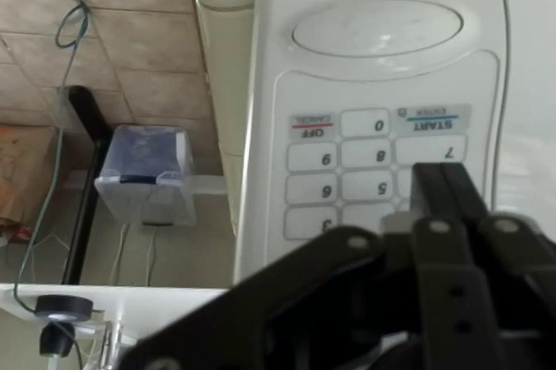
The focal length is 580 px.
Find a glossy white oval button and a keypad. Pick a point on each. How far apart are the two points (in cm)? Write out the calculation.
Glossy white oval button: pixel (374, 28), depth ≈ 21.9 cm
Keypad: pixel (356, 149), depth ≈ 19.9 cm
Gap in the image plane ≈ 4.6 cm
Depth gap = 21.9 - 19.9 = 2.0 cm
Distance = √(gap in the image plane² + depth gap²) = √(4.6² + 2.0²) = 5.0 cm
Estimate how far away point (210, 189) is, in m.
2.588
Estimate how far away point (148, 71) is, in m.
1.915
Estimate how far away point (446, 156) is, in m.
0.194
